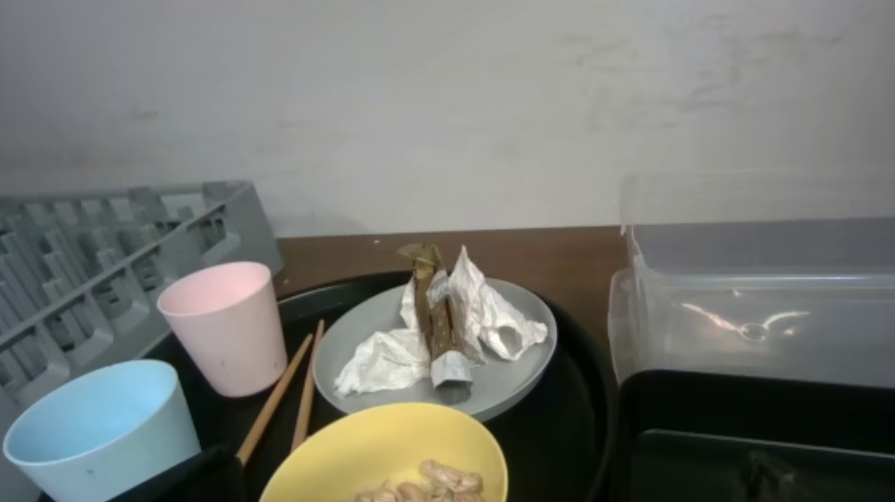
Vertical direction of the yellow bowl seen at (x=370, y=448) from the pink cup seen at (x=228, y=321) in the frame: down
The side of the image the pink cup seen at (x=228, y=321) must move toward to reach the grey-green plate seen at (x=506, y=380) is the right.
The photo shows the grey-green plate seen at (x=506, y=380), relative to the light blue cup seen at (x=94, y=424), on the right.
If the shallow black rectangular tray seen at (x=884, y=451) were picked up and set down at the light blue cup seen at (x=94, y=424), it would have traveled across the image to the left.
